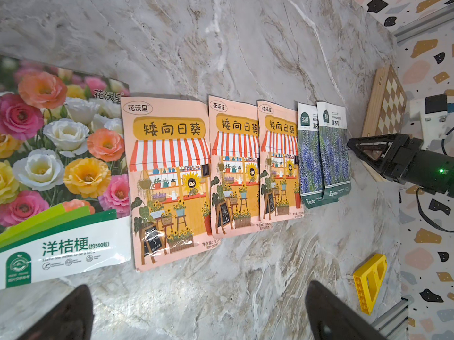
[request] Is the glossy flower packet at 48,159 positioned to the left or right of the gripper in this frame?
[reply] left
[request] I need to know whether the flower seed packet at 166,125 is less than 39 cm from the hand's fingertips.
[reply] yes
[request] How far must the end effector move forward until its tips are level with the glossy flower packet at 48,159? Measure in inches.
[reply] 4 in
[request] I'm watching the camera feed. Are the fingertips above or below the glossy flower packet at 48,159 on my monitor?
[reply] below
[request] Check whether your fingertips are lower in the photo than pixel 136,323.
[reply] no
